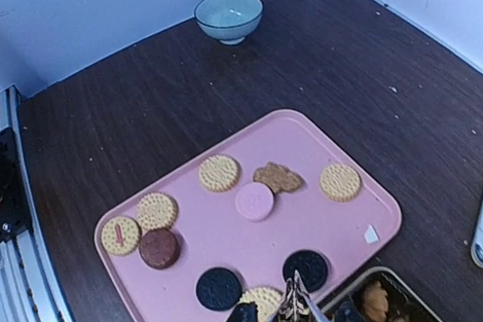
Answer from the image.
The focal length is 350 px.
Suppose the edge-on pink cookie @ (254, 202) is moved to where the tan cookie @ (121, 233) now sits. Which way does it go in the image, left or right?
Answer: left
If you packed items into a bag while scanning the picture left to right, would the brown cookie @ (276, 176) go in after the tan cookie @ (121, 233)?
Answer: yes
